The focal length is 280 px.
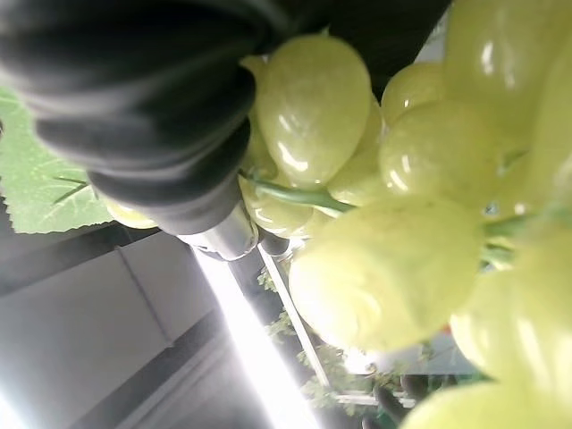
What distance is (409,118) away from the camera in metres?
0.065

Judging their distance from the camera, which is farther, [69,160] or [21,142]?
[21,142]

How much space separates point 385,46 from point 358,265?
64mm

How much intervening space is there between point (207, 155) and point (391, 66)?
67 mm

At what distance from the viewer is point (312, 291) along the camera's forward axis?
6.8cm

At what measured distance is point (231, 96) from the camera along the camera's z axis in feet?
0.200

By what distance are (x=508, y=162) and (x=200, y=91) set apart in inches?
2.64

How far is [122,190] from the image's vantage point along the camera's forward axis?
0.068m

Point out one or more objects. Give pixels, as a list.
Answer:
- green grapes (393, 269)

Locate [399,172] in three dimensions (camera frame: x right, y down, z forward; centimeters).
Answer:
(3.0, -1.3, 6.5)

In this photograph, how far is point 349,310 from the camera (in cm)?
6.8

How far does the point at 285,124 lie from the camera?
6.7 centimetres

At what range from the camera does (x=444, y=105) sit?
6.2cm

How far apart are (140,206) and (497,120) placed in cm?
8.4

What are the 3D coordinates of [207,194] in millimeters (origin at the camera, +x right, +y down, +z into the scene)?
(-16, -9, 72)

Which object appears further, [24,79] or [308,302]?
[308,302]

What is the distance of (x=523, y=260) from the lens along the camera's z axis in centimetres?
5.6

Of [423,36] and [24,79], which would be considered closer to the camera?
[24,79]
